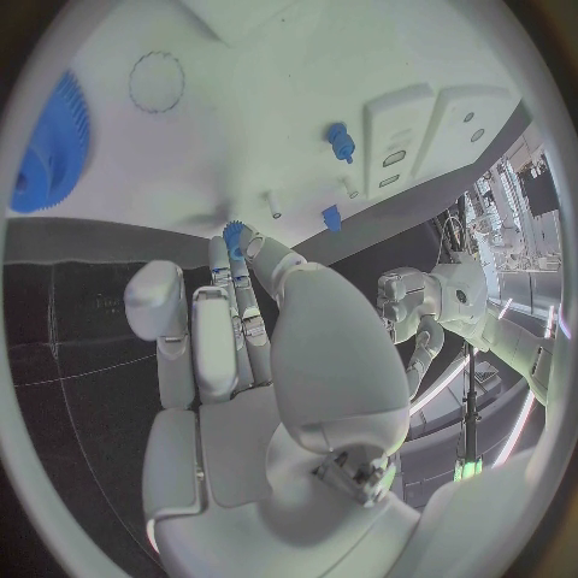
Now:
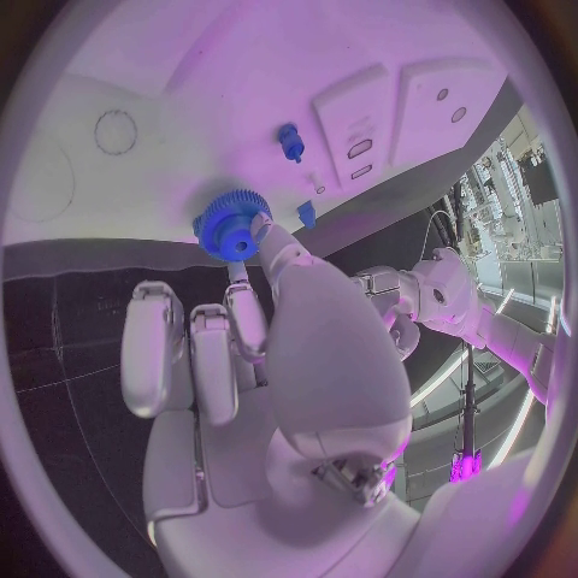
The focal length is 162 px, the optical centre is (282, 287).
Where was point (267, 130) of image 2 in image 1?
[318, 127]
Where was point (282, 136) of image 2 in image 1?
[332, 135]
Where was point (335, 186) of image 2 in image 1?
[362, 192]
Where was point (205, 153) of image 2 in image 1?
[251, 137]
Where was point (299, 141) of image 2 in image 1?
[350, 142]
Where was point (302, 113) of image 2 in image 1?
[354, 116]
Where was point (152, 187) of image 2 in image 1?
[181, 167]
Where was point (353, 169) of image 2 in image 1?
[383, 177]
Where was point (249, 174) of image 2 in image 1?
[289, 169]
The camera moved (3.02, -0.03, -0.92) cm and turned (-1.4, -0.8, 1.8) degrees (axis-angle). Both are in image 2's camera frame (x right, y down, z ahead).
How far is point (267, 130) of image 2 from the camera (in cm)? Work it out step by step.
Match in image 1: (318, 127)
Lens distortion: too large to triangulate
Estimated depth ≈ 8.5 cm
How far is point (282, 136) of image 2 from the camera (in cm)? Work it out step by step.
Match in image 1: (332, 135)
Lens distortion: too large to triangulate
Estimated depth ≈ 8.9 cm
